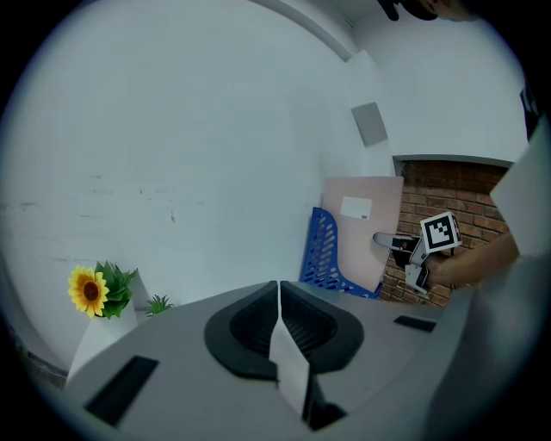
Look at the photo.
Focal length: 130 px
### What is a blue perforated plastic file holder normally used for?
Storing papers and folders upright

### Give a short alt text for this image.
Fisheye gripper view of a sunflower and a blue file holder

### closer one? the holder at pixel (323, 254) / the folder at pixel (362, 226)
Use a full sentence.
Between the holder at pixel (323, 254) and the folder at pixel (362, 226), the one that comes first in depth is the folder.

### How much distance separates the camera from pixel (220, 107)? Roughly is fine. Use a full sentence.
The z-distance from the camera to pixel (220, 107) is 25 cm.

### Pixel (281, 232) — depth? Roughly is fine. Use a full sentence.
Pixel (281, 232) lies at roughly 40 cm from the camera.

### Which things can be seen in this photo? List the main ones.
A sunflower in a white pot, a small green plant, a blue perforated holder with a pale pink folder, a hand-held device with a black-and-white square marker, a brick wall and white walls.

